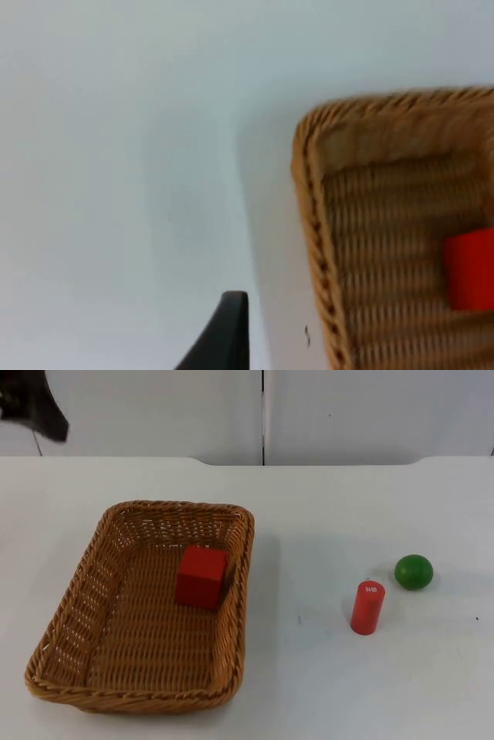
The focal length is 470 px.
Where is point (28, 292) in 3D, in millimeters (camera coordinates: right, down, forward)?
(-144, 65, 311)

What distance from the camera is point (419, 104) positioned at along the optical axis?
0.994 feet

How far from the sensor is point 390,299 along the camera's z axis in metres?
0.329

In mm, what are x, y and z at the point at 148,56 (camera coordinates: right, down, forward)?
(-76, -103, 356)

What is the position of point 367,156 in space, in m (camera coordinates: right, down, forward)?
(0.084, -0.027, 0.337)

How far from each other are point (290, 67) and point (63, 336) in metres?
0.252

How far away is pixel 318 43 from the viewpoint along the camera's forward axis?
37.8 centimetres

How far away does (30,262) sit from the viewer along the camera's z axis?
1.033 feet

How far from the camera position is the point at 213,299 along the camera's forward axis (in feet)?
1.068

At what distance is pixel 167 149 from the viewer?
1.127ft

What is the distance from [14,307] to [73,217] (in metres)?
0.067

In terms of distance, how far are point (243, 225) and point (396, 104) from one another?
5.16 inches

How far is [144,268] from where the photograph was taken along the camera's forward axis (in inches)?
12.74

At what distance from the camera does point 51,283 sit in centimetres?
31.4

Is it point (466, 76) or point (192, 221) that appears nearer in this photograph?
point (192, 221)

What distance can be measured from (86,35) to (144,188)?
4.84 inches

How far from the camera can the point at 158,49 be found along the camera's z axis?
0.358 m

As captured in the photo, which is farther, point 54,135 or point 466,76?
point 466,76

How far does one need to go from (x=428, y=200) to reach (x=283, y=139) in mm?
116

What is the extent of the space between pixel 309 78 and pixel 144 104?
128 mm
